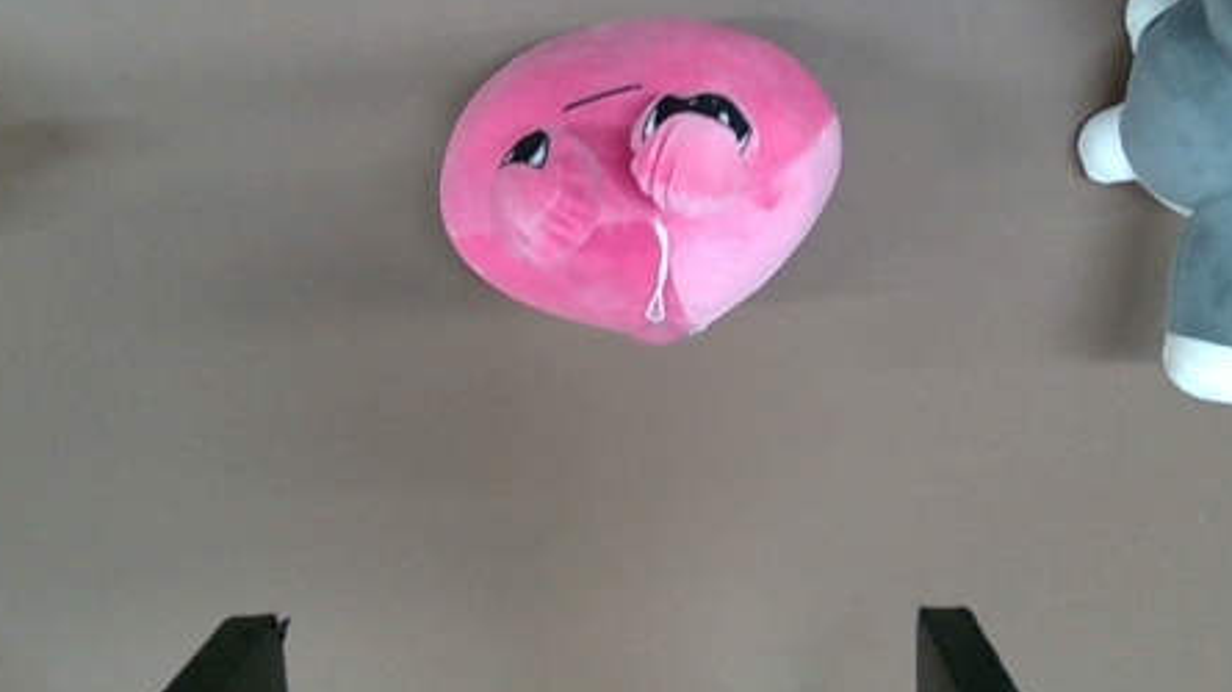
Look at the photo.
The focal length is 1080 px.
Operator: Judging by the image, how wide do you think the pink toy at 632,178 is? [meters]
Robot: roughly 0.169 m
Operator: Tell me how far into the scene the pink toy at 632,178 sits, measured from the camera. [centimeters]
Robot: roughly 43.7 cm
